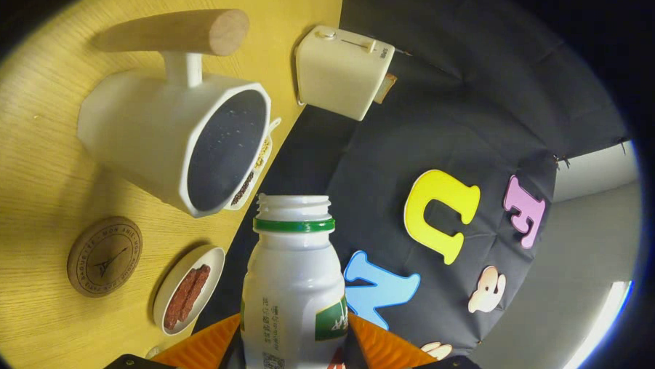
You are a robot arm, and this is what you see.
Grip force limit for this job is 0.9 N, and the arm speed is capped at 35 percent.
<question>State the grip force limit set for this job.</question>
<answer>The grip force limit is 0.9 N.</answer>
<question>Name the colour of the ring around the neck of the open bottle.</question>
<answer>Green</answer>
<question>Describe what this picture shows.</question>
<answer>A gripper with orange parts holds an open bottle near a wooden table with a pot, a toaster, a coaster and dishes, beside a black backdrop decorated with colourful letters.</answer>
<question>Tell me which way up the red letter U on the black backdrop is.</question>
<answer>The letter U on the black backdrop is yellow, not red, and it appears turned on its side.</answer>
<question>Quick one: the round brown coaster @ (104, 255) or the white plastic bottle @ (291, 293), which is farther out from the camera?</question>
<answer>The round brown coaster.</answer>
